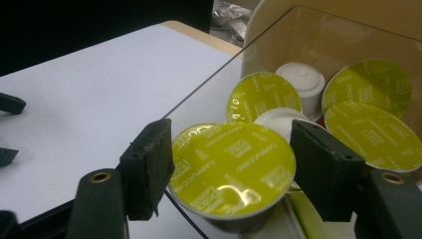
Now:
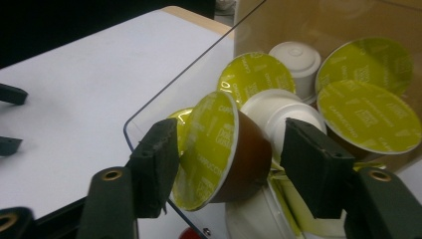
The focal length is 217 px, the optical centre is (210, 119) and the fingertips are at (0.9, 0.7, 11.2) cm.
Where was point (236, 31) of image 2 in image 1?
[245, 52]
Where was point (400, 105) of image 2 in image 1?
[401, 125]
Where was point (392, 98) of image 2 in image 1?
[393, 118]
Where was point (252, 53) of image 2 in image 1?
[261, 72]
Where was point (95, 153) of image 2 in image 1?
[93, 166]
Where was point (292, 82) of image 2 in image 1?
[299, 101]
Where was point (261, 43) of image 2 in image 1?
[267, 62]
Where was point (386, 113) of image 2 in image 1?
[390, 132]
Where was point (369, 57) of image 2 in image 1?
[373, 77]
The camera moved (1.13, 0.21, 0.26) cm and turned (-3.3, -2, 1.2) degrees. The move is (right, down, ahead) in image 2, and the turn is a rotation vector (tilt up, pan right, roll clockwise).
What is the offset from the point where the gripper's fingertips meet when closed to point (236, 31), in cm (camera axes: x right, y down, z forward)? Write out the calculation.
Same point in image 1: (245, 52)
Lens distortion: small
Without the rotation = (245, 52) rotated by (3.3, 2, -1.2) degrees = (252, 37)
Parallax in x = 252 - 236 = 16 px
Pixels from centre = 252 - 210 = 42 px
Depth = (focal length * move right - pixels from centre * move ahead) / parallax = (217 * 1.13 - 42 * 0.26) / 16 = (245.21 - 10.92) / 16 = 234.29 / 16 = 14.6 cm
Right of the camera = (x - centre x) * depth / focal length = (236 - 210) * 14.6 / 217 = 1.7 cm
Down from the camera = (y - centre y) * depth / focal length = (31 - 119) * 14.6 / 217 = -5.9 cm
Offset = (right, down, depth) - fingertips = (1.7, -5.9, 14.6) - (0.9, 0.7, 11.2) = (0.8, -6.6, 3.4) cm
Between the fingers? no
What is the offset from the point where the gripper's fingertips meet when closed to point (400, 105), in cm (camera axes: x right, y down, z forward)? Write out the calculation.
Same point in image 1: (401, 125)
Lens distortion: small
Without the rotation = (401, 125) rotated by (3.3, 2, -1.2) degrees = (415, 108)
Parallax in x = 415 - 400 = 15 px
Pixels from centre = 415 - 210 = 205 px
Depth = (focal length * move right - pixels from centre * move ahead) / parallax = (217 * 1.13 - 205 * 0.26) / 15 = (245.21 - 53.3) / 15 = 191.91 / 15 = 12.8 cm
Right of the camera = (x - centre x) * depth / focal length = (400 - 210) * 12.8 / 217 = 11.2 cm
Down from the camera = (y - centre y) * depth / focal length = (105 - 119) * 12.8 / 217 = -0.8 cm
Offset = (right, down, depth) - fingertips = (11.2, -0.8, 12.8) - (0.9, 0.7, 11.2) = (10.3, -1.5, 1.6) cm
Between the fingers? no
